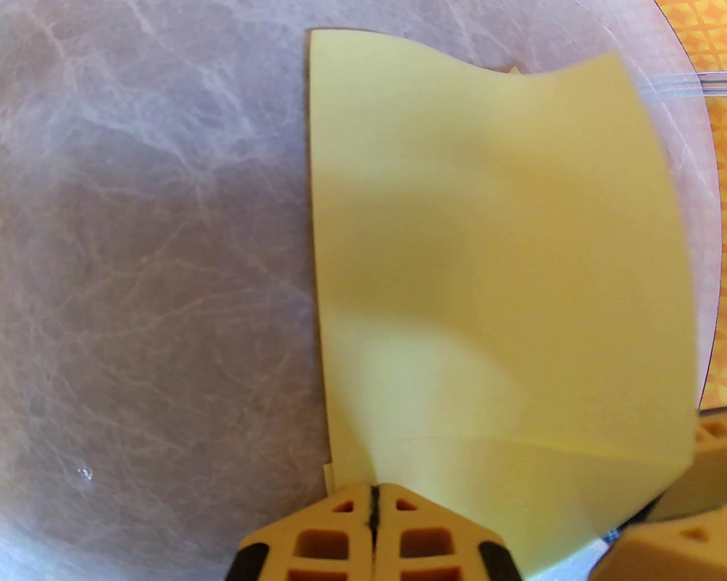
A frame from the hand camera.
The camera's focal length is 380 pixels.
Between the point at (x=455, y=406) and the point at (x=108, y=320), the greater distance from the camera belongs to the point at (x=455, y=406).
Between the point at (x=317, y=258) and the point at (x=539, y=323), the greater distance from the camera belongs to the point at (x=539, y=323).
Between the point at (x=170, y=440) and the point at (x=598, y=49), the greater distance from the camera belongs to the point at (x=598, y=49).
